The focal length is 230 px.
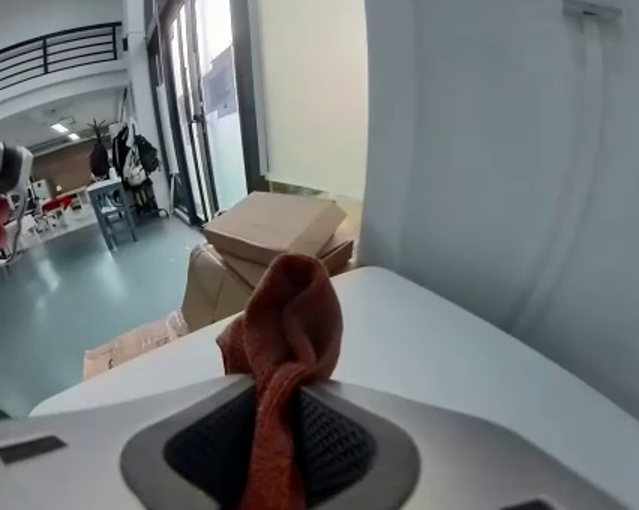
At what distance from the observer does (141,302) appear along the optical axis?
134.2cm

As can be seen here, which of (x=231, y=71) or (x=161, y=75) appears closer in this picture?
(x=231, y=71)

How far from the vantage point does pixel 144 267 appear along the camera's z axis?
1.717 meters

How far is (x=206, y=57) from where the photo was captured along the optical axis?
3.940 ft

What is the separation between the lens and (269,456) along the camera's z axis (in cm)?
7.9

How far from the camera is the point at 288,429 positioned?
86 millimetres

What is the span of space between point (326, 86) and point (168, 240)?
2.278 m

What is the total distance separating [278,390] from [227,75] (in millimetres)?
1633

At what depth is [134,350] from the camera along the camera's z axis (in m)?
0.465

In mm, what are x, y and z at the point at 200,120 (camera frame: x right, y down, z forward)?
(-891, -1085, 1474)

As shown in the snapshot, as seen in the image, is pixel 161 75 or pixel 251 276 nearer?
pixel 251 276

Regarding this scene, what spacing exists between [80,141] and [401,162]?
447.0cm

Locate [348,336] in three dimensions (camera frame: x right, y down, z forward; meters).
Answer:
(0.040, 0.105, 0.288)

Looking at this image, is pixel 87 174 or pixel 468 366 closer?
pixel 468 366

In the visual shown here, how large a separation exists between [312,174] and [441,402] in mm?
980

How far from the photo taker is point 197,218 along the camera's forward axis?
2422 millimetres

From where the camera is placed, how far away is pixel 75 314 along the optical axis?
1106 millimetres

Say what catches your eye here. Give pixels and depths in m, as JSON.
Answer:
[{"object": "cloth", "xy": [288, 318], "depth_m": 0.103}]
